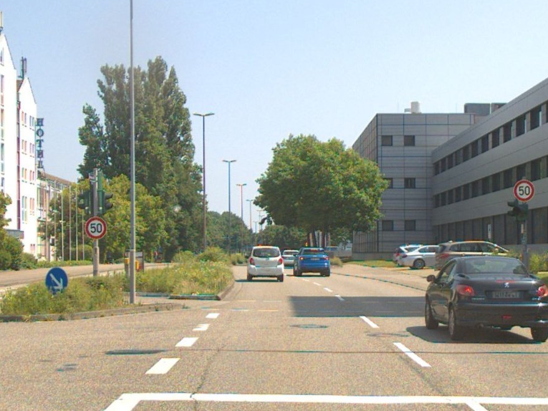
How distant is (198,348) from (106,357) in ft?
5.24

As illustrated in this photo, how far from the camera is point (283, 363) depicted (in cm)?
1320

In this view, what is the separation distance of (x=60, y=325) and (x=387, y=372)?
949cm

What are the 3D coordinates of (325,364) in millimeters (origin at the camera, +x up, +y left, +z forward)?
(-1996, -679, 13194)

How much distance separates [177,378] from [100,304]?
11419 millimetres

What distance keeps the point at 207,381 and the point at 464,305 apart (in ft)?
19.2

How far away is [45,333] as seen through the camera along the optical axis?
1795 cm

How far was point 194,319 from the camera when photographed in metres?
21.5

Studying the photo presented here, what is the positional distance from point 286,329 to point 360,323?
1.90 m

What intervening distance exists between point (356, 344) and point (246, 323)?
4.50 metres

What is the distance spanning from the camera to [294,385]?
11.1 meters

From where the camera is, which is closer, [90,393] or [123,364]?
[90,393]

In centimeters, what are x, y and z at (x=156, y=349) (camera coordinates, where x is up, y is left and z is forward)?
(-206, 176, 1506)

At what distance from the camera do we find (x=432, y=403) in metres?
9.86

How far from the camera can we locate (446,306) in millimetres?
17585

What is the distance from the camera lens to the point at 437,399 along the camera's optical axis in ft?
33.4

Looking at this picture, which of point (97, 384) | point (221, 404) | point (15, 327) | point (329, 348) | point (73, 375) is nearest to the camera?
point (221, 404)

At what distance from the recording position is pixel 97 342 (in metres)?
16.3

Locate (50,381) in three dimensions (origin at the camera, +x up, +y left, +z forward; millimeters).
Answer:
(-1919, 2545, 11499)

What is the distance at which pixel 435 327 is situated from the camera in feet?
60.7

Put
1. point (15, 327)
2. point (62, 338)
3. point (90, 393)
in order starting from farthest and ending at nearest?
point (15, 327) → point (62, 338) → point (90, 393)

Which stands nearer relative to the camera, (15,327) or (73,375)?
(73,375)

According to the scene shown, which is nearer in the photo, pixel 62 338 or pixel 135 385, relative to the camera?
pixel 135 385
